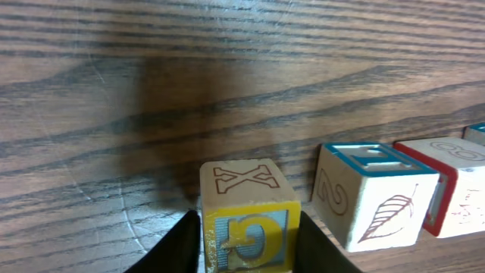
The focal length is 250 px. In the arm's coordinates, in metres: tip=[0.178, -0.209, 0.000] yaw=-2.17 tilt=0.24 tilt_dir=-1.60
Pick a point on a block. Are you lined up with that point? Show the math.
Block: pixel (251, 207)
Spot straight below the gripper: (240, 224)
Error right in the image ≈ 0.000 m
Error up in the image ≈ 0.019 m
Image right, in the arm's axes = (cos(yaw), sin(yaw)) = (cos(-2.17), sin(-2.17)) = (-0.564, -0.826)
Image up, in the arm's axes = (-sin(yaw), cos(yaw)) = (0.826, -0.564)
Move = error right · image right + error up · image up = 0.000 · (-0.564, -0.826) + 0.019 · (0.826, -0.564) = (0.016, -0.011) m
Goal = tip + move = (0.178, -0.209) + (0.016, -0.011) = (0.194, -0.220) m
Distance to move = √(0.016² + (-0.011)²) = 0.019 m
Lined up (within 0.02 m)? 0.019 < 0.02, so yes
